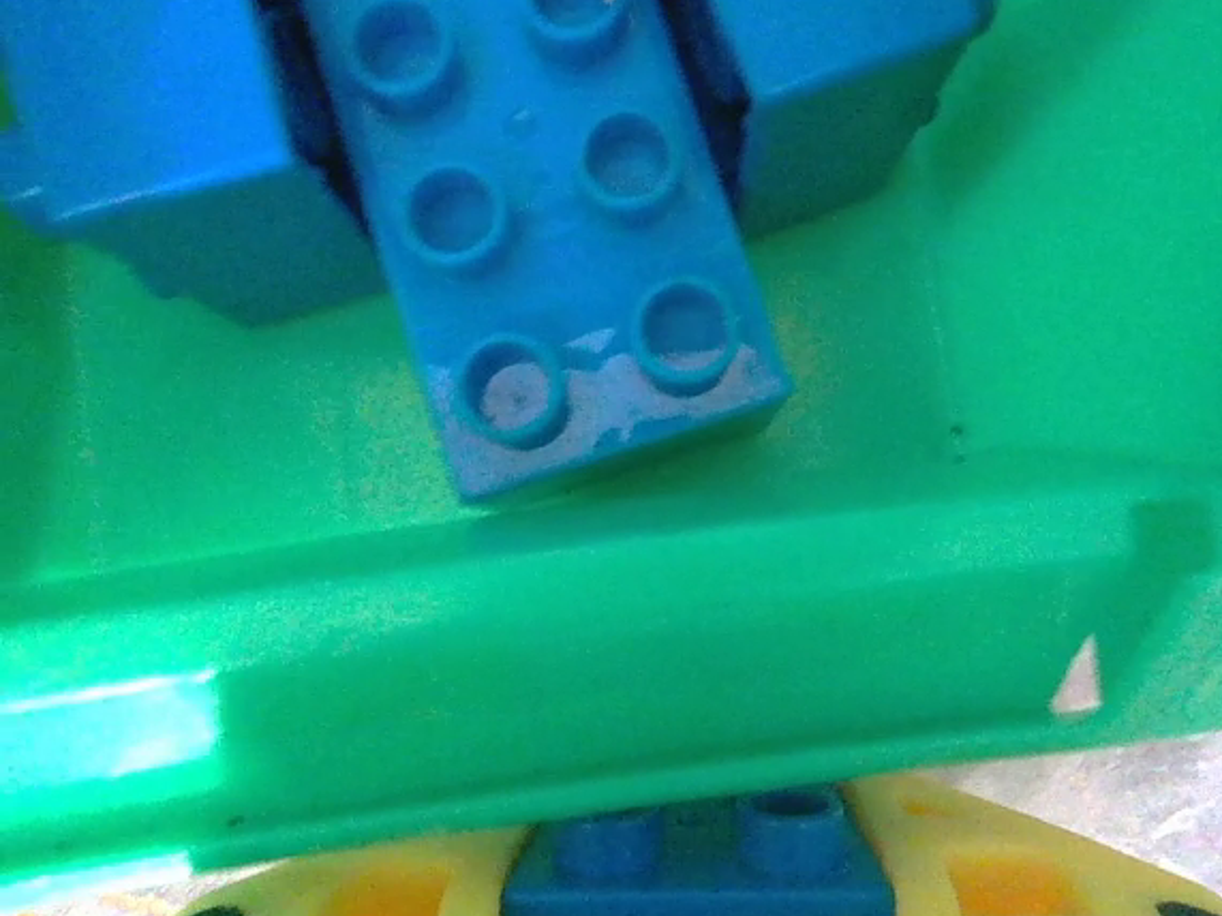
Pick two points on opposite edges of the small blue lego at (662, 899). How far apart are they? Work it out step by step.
Real span: about 3.0 cm
Edges: (503, 899), (891, 899)
Apparent span = 891 - 503 = 388 px
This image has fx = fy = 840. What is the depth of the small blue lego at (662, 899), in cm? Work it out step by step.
Depth = focal length * real span / apparent span = 840 * 3.0 / 388 = 6.5 cm
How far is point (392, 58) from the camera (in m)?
0.07
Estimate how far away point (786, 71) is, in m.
0.07
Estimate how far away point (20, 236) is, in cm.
9.0
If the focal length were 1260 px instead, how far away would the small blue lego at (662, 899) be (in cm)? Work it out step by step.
Depth = focal length * real span / apparent span = 1260 * 3.0 / 388 = 9.7 cm
